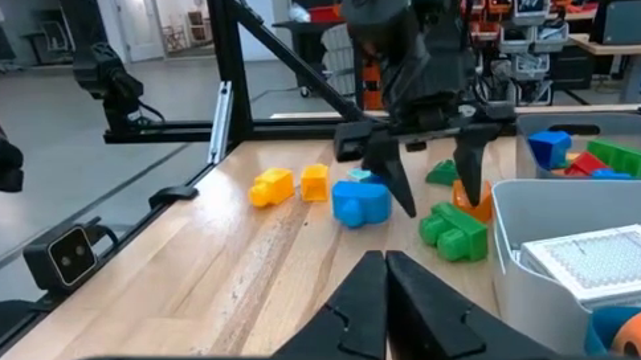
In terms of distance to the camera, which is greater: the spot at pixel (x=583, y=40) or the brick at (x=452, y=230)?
the spot at pixel (x=583, y=40)
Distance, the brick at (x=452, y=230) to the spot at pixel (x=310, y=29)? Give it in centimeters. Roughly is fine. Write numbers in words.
three hundred ten centimetres
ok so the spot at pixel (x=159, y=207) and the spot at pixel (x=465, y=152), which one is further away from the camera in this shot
the spot at pixel (x=159, y=207)
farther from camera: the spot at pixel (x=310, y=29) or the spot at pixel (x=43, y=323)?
the spot at pixel (x=310, y=29)
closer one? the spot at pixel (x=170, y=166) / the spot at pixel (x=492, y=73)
the spot at pixel (x=492, y=73)
